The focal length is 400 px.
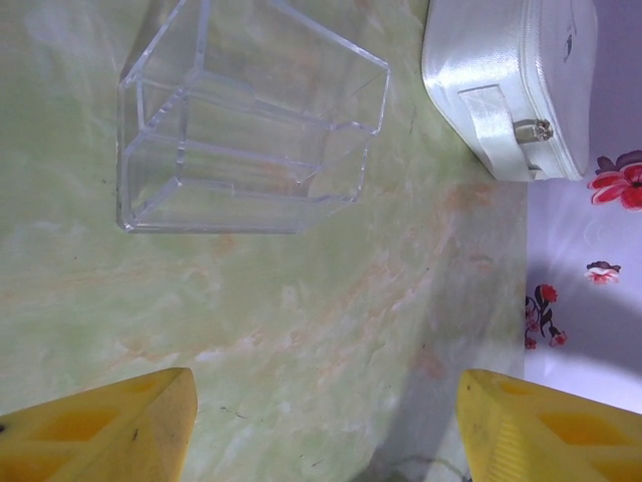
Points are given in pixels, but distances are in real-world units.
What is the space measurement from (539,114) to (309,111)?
21.2 centimetres

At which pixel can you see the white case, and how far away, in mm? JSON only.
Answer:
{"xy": [512, 80], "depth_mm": 307}

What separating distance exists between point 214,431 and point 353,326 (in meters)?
0.121

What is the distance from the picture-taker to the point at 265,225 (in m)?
0.219

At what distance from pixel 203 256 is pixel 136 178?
47 mm

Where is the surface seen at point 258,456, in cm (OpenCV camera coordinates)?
(-3.6, 12.2, 22.2)

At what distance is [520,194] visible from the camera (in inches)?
23.07

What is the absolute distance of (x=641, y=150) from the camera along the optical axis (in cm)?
56.1

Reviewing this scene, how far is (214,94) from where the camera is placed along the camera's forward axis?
193 millimetres

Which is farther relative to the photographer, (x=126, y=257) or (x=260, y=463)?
(x=260, y=463)

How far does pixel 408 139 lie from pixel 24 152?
10.66 inches

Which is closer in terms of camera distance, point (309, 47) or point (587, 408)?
point (587, 408)

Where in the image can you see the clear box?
(251, 131)

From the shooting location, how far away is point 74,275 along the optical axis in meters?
0.150

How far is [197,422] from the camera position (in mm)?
192

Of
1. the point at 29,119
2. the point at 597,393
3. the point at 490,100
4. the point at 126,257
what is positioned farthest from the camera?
the point at 597,393

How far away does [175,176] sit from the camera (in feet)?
0.585

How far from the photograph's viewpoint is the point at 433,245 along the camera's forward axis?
0.376 metres

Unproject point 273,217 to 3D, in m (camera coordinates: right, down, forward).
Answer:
(-0.027, -0.013, 0.223)
